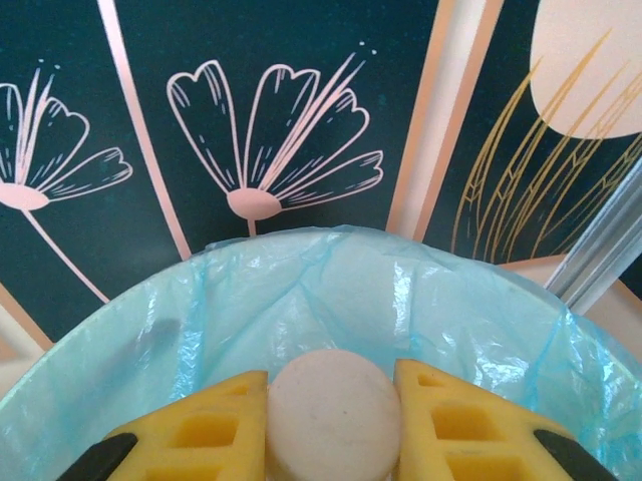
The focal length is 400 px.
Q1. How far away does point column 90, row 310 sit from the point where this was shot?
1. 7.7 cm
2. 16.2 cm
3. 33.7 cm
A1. 3

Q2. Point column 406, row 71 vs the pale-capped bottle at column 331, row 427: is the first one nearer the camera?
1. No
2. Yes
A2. 1

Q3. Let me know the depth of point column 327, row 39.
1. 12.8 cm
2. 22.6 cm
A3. 2

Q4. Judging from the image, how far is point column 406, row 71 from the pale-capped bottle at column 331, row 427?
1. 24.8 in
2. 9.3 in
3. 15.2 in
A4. 2

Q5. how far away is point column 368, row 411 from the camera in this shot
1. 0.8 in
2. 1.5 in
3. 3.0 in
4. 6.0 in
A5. 3

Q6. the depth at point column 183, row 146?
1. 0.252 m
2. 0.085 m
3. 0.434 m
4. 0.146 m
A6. 1

